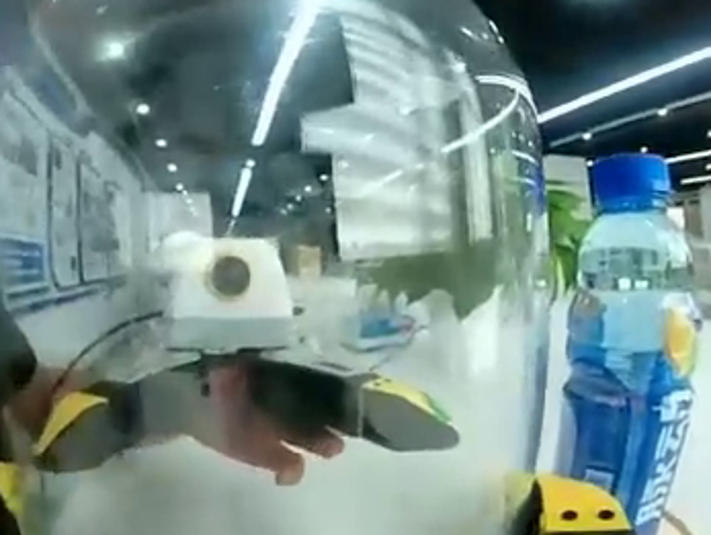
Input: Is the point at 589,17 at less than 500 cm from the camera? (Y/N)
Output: Y
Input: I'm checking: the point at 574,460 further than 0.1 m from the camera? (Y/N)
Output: Y
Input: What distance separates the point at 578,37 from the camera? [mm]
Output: 2961
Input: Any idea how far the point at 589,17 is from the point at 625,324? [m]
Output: 3.656
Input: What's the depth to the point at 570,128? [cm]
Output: 482.9
